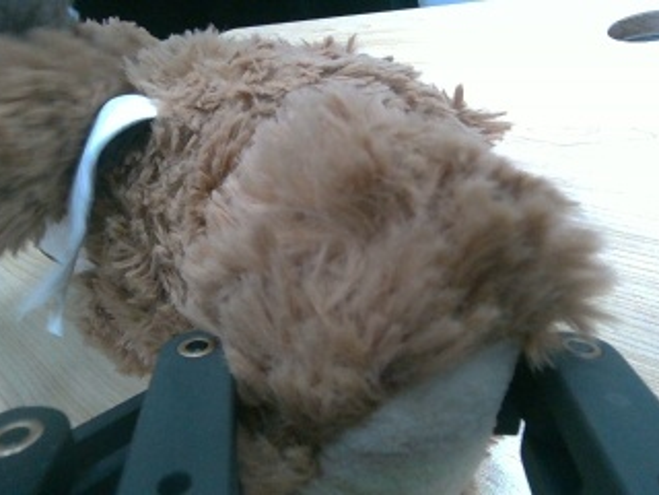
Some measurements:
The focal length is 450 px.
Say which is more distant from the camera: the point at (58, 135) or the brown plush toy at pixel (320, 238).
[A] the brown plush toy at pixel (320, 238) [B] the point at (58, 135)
[B] the point at (58, 135)
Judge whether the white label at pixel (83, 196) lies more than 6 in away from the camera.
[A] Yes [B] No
[B] No
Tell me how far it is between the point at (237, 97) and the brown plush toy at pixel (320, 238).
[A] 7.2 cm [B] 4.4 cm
[B] 4.4 cm
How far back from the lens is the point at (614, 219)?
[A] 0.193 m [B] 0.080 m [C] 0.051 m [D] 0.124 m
[A] 0.193 m
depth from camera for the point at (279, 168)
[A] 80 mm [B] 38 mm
[A] 80 mm
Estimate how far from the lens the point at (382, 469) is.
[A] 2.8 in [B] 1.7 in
[A] 2.8 in
